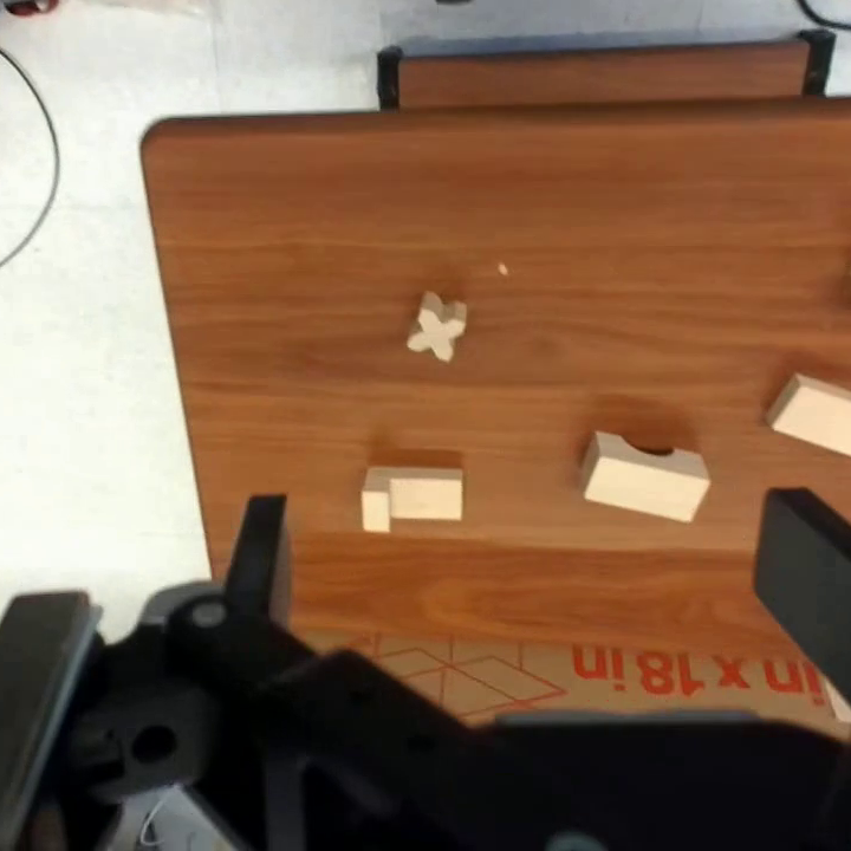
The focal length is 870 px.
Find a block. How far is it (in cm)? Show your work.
Location: (820, 415)
Endpoints: (827, 448), (847, 390)
Span in the image = sqrt((847 - 827)^2 + (448 - 390)^2) = 61 px
True span ≈ 3.4 cm
Distance from the camera = focal length * true span / span in the image = 870 * 3.4 / 61 = 48.5 cm
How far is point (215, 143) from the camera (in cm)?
46.1
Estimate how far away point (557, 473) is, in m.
0.527
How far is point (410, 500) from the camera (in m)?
0.533
